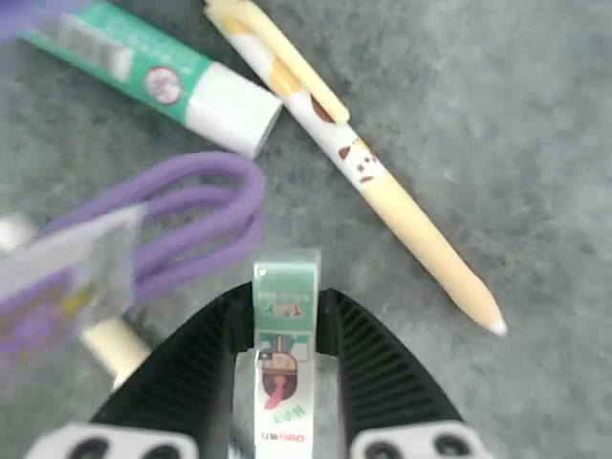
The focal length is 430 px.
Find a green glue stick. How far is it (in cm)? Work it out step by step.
Position in the image: (144, 70)
Opposite edges: (136, 99), (169, 36)
Apparent size = √((169 − 136)² + (99 − 36)²) = 71 px
Real size ≈ 1.9 cm
Depth = focal length × real size ÷ apparent size = 430 × 1.9 ÷ 71 = 11.5 cm
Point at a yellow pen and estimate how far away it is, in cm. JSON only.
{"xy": [382, 191], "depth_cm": 13.1}
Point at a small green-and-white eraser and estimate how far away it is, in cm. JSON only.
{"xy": [284, 363], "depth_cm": 12.5}
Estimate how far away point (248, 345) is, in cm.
11.9
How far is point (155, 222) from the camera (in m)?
0.143
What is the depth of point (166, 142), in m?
0.136
